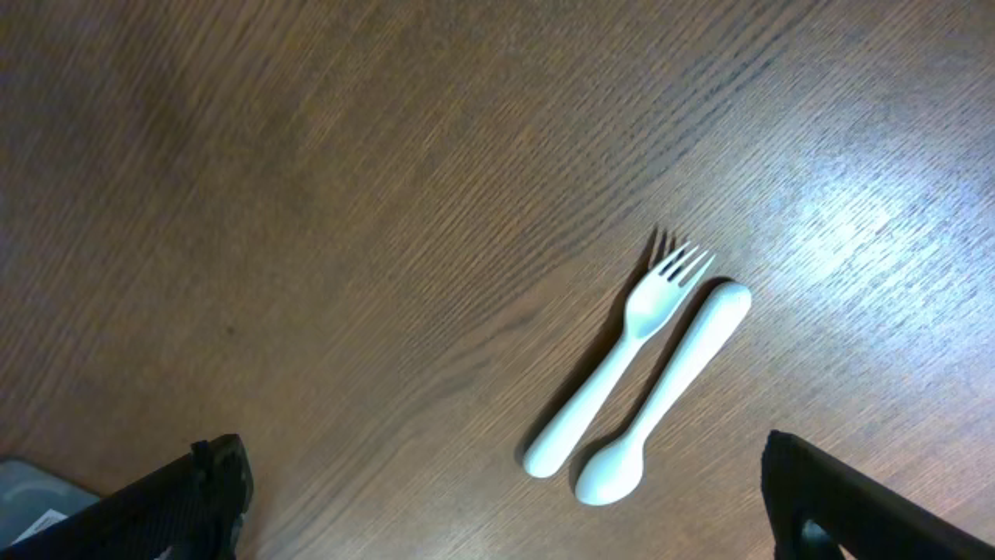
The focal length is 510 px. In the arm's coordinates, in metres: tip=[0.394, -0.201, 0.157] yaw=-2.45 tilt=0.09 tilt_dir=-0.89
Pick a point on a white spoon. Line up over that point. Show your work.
White spoon: at (613, 469)
Going straight down, the gripper lands at: (494, 240)
Gap right in the picture ~ 0.070 m
Gap up in the picture ~ -0.136 m
Picture right, in the arm's axes = (cos(yaw), sin(yaw)) = (cos(-2.45), sin(-2.45)) = (-0.770, -0.638)
Picture up, in the arm's axes = (-sin(yaw), cos(yaw)) = (0.638, -0.770)
Move = gap right * picture right + gap up * picture up = 0.070 * (-0.770, -0.638) + (-0.136) * (0.638, -0.770) = (-0.141, 0.060) m
New position = tip + move = (0.394, -0.201) + (-0.141, 0.060) = (0.253, -0.141) m
Distance to move = sqrt((-0.141)**2 + 0.060**2) = 0.153 m
Already lined up (within 0.02 m)? 0.153 >= 0.02, so no
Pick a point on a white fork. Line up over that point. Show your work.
White fork: at (655, 301)
Going straight down, the gripper lands at: (494, 240)
Gap right in the picture ~ 0.082 m
Gap up in the picture ~ -0.030 m
Picture right, in the arm's axes = (cos(yaw), sin(yaw)) = (cos(-2.45), sin(-2.45)) = (-0.770, -0.638)
Picture up, in the arm's axes = (-sin(yaw), cos(yaw)) = (0.638, -0.770)
Move = gap right * picture right + gap up * picture up = 0.082 * (-0.770, -0.638) + (-0.030) * (0.638, -0.770) = (-0.082, -0.029) m
New position = tip + move = (0.394, -0.201) + (-0.082, -0.029) = (0.312, -0.230) m
Distance to move = sqrt((-0.082)**2 + (-0.029)**2) = 0.087 m
Already lined up (within 0.02 m)? 0.087 >= 0.02, so no
